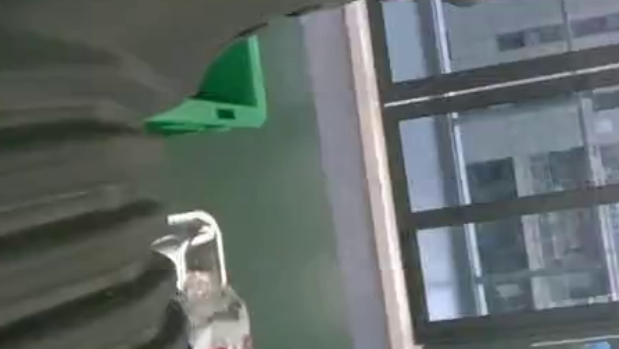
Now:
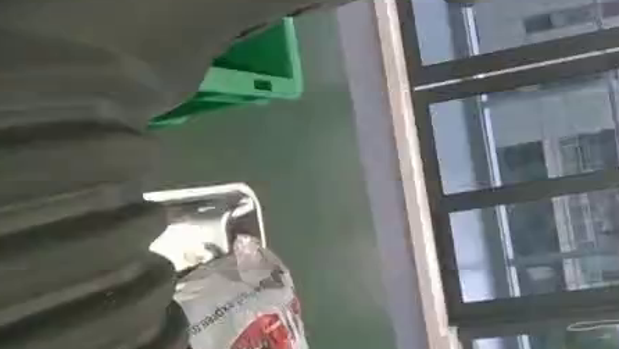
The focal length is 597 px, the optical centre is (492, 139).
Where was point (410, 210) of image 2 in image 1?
[377, 228]
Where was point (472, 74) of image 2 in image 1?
[443, 92]
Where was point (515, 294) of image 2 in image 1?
[482, 312]
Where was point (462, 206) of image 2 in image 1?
[430, 224]
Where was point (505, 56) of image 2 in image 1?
[477, 74]
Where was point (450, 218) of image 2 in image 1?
[417, 236]
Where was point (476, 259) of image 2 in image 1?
[443, 277]
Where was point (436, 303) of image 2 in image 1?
[402, 322]
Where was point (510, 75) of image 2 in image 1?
[480, 94]
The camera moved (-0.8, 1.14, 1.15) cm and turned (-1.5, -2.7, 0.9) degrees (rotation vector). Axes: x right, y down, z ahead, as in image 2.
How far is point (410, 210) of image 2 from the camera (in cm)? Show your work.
In image 1: (377, 228)
Lens distortion: small
Corrected for the turn = (377, 228) rotated by (1.5, 2.7, -0.9) degrees = (408, 213)
Parallax in y = 213 - 210 = 3 px, too small to triangulate
Depth by eye: about 304.4 cm
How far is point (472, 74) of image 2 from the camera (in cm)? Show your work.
In image 1: (443, 92)
Lens distortion: small
Corrected for the turn = (443, 92) rotated by (1.5, 2.7, -0.9) degrees = (470, 77)
Parallax in y = 77 - 74 = 3 px, too small to triangulate
Depth by eye: about 299.3 cm
